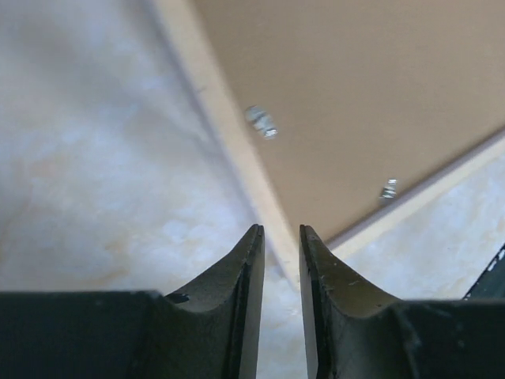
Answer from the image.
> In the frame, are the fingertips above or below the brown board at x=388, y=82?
In the frame, the fingertips are below the brown board at x=388, y=82.
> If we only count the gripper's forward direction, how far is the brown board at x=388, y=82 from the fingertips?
About 5.1 inches along the axis.
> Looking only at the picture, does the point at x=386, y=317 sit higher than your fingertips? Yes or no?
No.
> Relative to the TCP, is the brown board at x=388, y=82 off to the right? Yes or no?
yes
